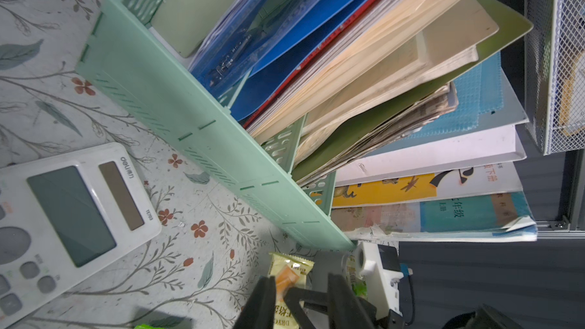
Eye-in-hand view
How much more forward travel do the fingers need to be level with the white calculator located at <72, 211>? 5.2 centimetres more.
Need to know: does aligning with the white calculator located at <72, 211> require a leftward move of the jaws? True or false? true
